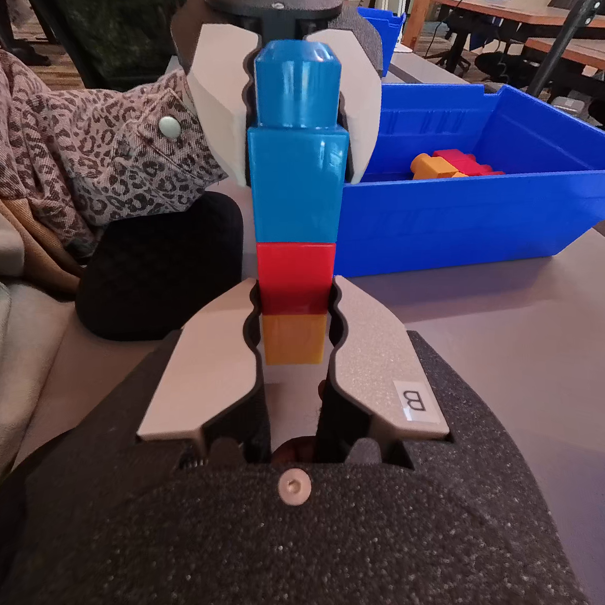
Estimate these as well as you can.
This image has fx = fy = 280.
<question>At what distance from the camera does the surface at [228, 350] appear?
A) 0.040 metres B) 0.084 metres</question>
<answer>B</answer>
<question>depth from camera for the surface at [204, 472]
A) 0.052 metres B) 0.083 metres</question>
<answer>A</answer>
<question>Which is closer to the camera if you compare the surface at [137, 578] and the surface at [111, 24]?
A) the surface at [137, 578] B) the surface at [111, 24]</question>
<answer>A</answer>
<question>Does the surface at [130, 55] sit beyond the 1.1 metres mark from the camera?
A) No B) Yes</question>
<answer>A</answer>
<question>What's the z-distance of the surface at [13, 76] from the camera?
A) 0.216 metres B) 0.382 metres C) 0.677 metres D) 1.199 metres</question>
<answer>A</answer>
